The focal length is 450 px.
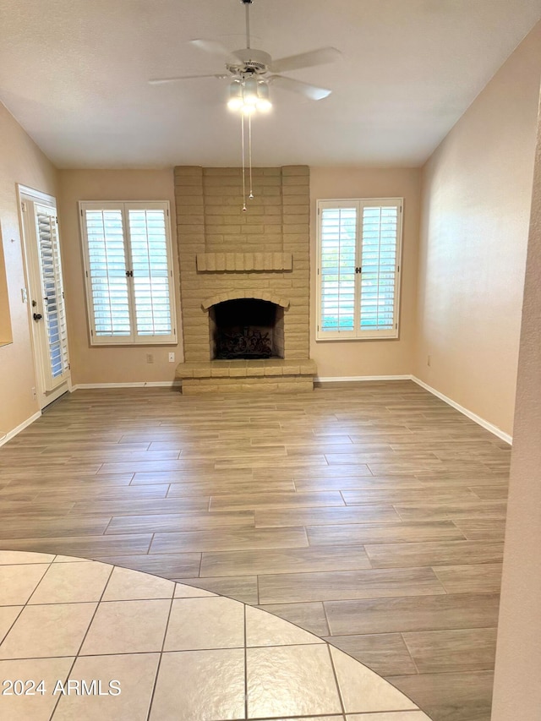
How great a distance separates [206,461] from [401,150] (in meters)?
3.96

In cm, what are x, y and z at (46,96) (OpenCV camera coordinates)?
(-192, -225, 387)

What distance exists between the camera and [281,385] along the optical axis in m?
5.31

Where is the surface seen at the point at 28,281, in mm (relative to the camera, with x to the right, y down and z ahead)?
(-2343, -760, 4387)

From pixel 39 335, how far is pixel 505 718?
15.3ft

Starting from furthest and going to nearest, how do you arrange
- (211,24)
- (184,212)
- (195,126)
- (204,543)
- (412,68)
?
(184,212) → (195,126) → (412,68) → (211,24) → (204,543)

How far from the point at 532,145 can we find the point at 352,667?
3447 mm

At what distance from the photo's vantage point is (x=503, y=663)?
107cm

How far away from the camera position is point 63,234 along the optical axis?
529cm

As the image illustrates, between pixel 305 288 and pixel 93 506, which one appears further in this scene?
pixel 305 288

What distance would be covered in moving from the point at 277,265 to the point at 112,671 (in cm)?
443

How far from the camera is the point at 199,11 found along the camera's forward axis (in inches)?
117

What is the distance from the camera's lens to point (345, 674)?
154 centimetres

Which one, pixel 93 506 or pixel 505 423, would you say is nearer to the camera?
pixel 93 506

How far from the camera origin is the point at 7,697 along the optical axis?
149cm

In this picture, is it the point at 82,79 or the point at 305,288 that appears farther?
the point at 305,288

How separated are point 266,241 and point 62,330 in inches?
101

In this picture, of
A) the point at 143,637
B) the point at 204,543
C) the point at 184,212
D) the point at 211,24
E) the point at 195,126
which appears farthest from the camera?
the point at 184,212

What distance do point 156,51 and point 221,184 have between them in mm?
1958

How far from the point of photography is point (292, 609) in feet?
6.05

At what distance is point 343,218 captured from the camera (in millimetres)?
5355

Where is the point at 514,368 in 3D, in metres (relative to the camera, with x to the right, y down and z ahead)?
(1.89, 0.06, 3.51)

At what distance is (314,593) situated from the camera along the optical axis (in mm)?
1938
